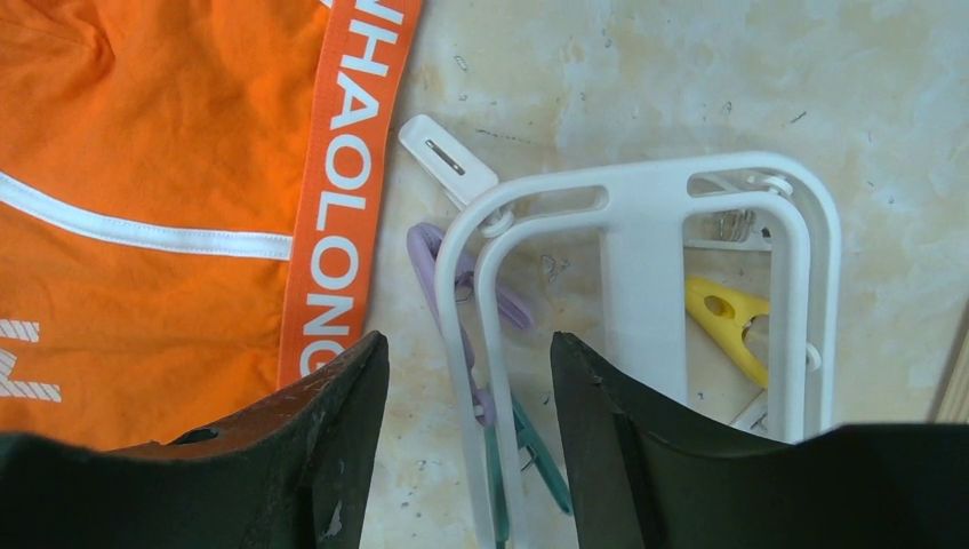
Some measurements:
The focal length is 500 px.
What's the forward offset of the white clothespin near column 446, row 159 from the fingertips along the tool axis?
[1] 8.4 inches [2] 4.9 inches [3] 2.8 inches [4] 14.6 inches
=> [3] 2.8 inches
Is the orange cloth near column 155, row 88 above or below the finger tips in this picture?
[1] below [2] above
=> [2] above
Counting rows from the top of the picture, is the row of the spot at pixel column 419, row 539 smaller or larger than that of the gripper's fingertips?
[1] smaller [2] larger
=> [2] larger
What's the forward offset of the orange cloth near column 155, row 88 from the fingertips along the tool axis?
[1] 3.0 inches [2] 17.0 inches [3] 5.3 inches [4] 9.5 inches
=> [1] 3.0 inches
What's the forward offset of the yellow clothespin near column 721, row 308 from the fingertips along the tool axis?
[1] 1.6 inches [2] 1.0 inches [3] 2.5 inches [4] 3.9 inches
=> [1] 1.6 inches
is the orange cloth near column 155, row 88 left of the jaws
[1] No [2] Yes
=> [2] Yes
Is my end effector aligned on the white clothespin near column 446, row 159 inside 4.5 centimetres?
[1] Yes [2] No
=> [1] Yes
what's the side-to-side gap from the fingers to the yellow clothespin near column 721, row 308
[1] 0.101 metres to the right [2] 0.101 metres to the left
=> [1] 0.101 metres to the right
